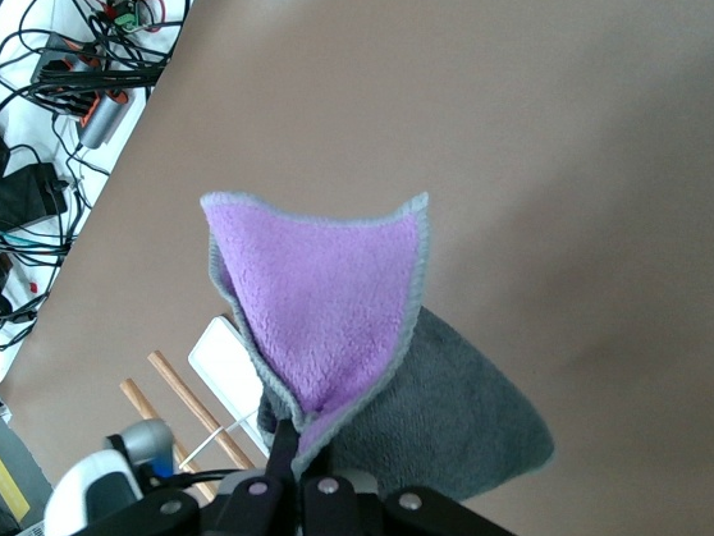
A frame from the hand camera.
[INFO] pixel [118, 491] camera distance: 0.23 m
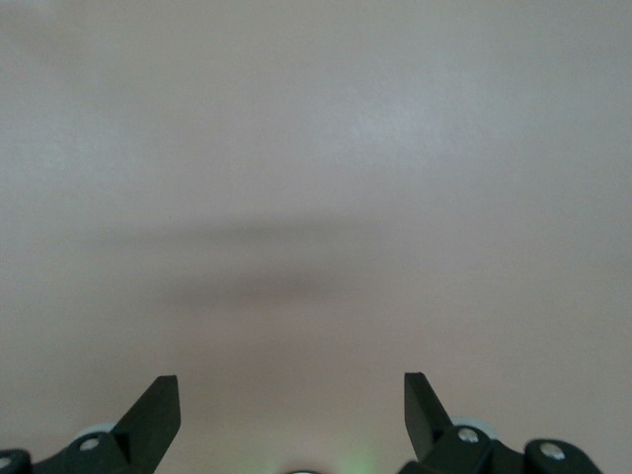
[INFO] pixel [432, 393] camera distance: 0.13 m
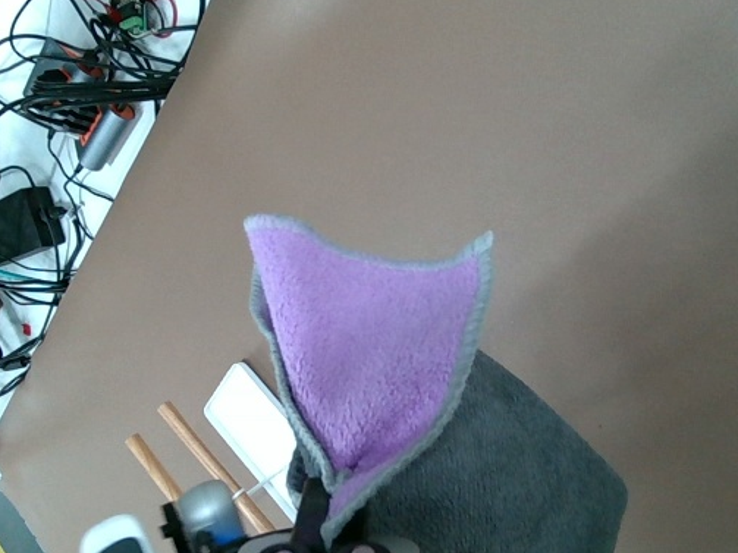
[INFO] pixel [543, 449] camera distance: 0.19 m
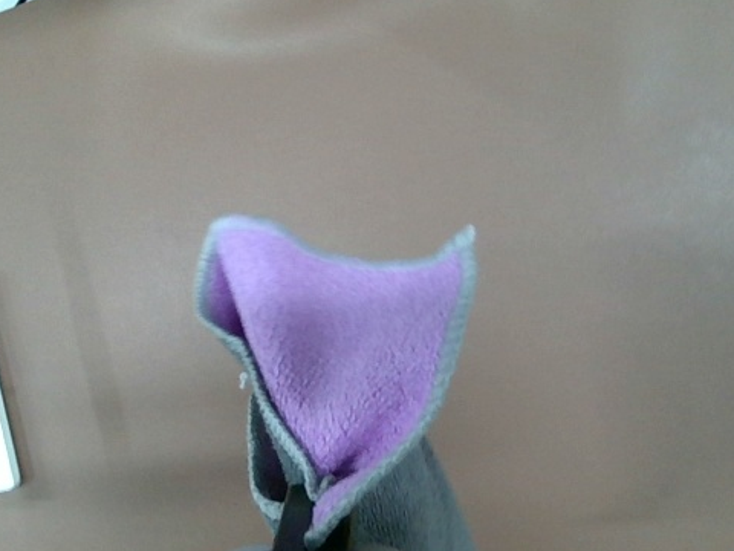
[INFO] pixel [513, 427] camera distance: 0.47 m
